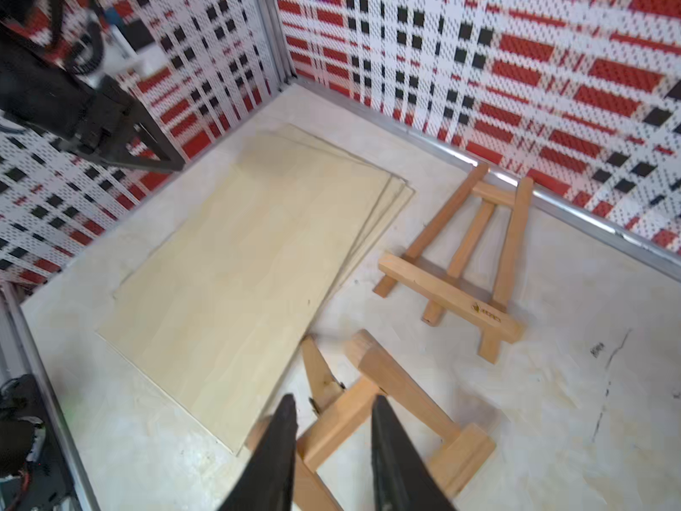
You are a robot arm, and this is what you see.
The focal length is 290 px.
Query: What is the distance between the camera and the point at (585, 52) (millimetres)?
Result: about 362 mm
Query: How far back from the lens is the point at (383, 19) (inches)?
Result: about 19.5 in
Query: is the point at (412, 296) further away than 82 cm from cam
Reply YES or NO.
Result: NO
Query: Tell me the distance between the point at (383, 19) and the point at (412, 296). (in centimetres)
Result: about 44.4 cm
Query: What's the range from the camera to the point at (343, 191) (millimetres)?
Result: about 507 mm
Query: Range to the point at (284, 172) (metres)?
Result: about 0.552 m
